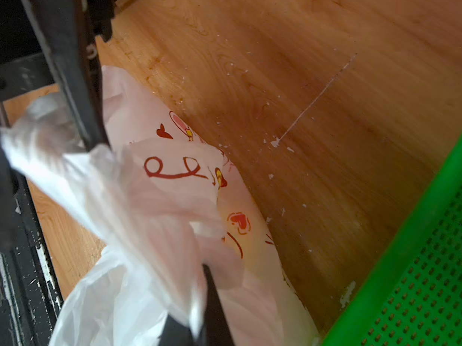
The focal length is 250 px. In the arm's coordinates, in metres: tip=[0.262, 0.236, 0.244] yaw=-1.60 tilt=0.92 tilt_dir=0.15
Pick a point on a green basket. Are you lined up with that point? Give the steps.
Green basket: at (459, 300)
Where the gripper would land if lowered vertically: (239, 268)
Offset right in the picture ≈ 0.208 m
Offset up in the picture ≈ -0.022 m
Picture right, in the arm's axes = (cos(yaw), sin(yaw)) = (cos(-1.60), sin(-1.60)) = (-0.029, -1.000)
Picture up, in the arm's axes = (-sin(yaw), cos(yaw)) = (1.000, -0.029)
Move = offset right · picture right + offset up · picture up = 0.208 · (-0.029, -1.000) + (-0.022) · (1.000, -0.029) = (-0.028, -0.207) m
New position = tip + move = (0.262, 0.236) + (-0.028, -0.207) = (0.234, 0.029) m
Length of the move = √((-0.028)² + (-0.207)²) = 0.209 m
Lined up (within 0.02 m)? 0.209 ≥ 0.02, so no
